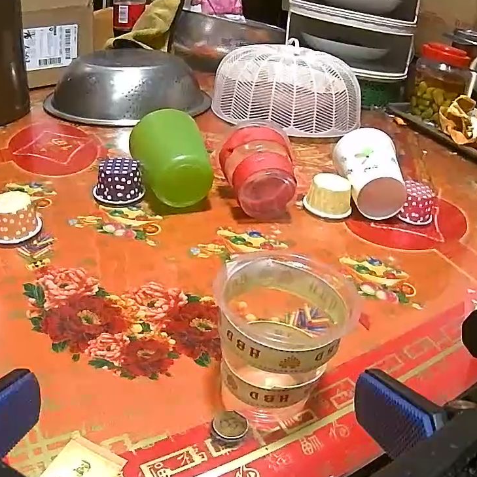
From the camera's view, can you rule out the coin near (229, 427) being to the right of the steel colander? no
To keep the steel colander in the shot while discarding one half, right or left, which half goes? right
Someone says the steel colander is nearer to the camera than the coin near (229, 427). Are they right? no
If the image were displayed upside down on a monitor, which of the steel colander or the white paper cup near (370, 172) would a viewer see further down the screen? the steel colander
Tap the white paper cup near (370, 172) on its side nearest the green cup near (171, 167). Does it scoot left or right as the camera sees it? right
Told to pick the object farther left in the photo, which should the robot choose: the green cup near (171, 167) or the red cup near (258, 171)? the green cup
